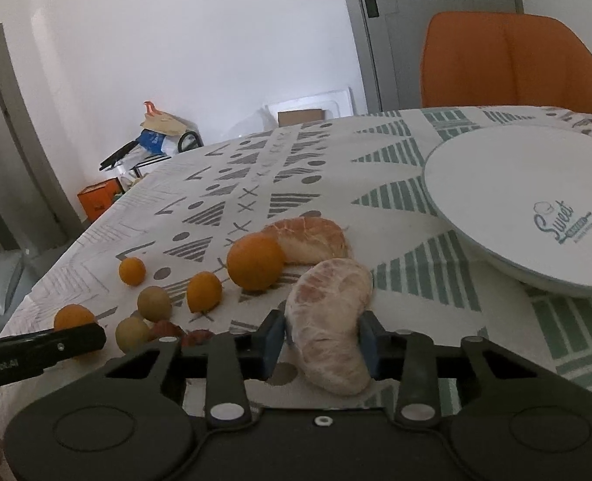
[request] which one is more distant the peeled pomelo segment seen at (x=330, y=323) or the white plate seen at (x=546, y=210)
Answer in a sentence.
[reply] For the peeled pomelo segment seen at (x=330, y=323) versus the white plate seen at (x=546, y=210), the deeper object is the white plate.
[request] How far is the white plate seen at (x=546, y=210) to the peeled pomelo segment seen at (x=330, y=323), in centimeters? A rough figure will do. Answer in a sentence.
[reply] The vector from the white plate seen at (x=546, y=210) to the peeled pomelo segment seen at (x=330, y=323) has a length of 19 centimeters.
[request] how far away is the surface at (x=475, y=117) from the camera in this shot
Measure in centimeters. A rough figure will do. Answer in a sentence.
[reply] In camera coordinates, the surface at (x=475, y=117) has a depth of 36 centimeters.
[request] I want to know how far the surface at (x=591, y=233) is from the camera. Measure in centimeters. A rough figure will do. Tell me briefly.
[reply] The surface at (x=591, y=233) is at a depth of 16 centimeters.
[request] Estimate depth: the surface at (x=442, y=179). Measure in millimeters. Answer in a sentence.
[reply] The surface at (x=442, y=179) lies at roughly 208 millimeters from the camera.
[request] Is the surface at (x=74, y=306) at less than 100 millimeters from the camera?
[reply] Nope
